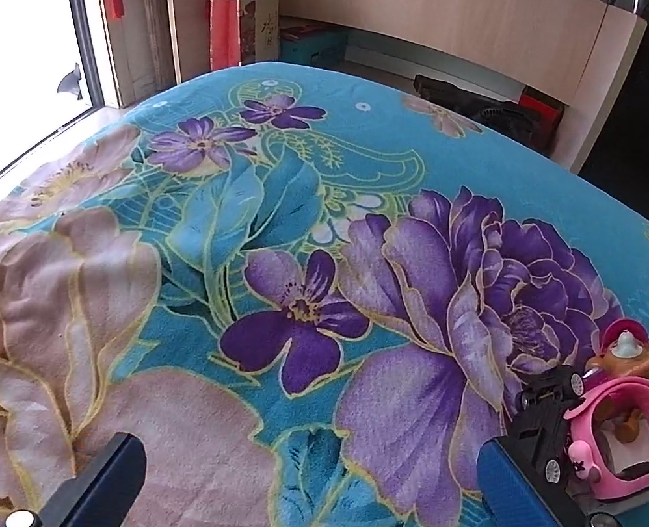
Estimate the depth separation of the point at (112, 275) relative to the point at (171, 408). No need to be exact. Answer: 31 mm
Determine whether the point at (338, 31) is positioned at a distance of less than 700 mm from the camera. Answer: no
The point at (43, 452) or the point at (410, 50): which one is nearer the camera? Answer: the point at (43, 452)
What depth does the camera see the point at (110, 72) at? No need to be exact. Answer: 1117 mm
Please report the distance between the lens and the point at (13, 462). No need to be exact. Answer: 115 mm
